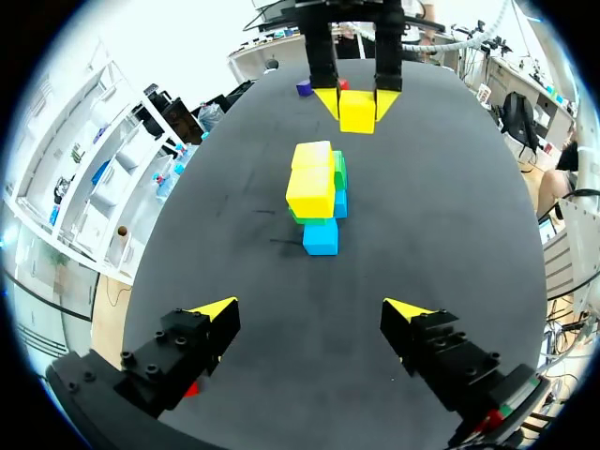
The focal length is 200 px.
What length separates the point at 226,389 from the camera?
0.159 meters

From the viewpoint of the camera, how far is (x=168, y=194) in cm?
102.2

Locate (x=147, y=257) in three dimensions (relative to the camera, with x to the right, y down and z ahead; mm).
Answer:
(-306, 53, 280)

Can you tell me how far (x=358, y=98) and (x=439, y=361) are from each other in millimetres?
185

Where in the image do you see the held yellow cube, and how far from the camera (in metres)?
[356, 110], 0.142 metres

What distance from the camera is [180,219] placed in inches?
11.64

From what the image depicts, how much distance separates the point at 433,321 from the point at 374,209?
168 millimetres

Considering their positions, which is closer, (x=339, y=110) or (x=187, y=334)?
(x=187, y=334)

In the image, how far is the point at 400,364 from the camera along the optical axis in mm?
140

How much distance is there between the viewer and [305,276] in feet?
0.672

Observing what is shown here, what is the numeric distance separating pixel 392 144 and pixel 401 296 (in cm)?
21.5

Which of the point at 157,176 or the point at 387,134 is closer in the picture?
the point at 387,134

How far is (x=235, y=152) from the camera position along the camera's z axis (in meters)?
0.338

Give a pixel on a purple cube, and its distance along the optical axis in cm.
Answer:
(305, 86), 36.2 cm

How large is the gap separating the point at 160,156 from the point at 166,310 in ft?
5.899

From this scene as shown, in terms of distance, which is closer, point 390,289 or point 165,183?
point 390,289

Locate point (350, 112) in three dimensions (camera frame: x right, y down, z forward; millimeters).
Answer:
(35, -99, 146)

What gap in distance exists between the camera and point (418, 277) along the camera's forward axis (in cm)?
17.4

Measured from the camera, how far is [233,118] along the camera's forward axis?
0.419 metres
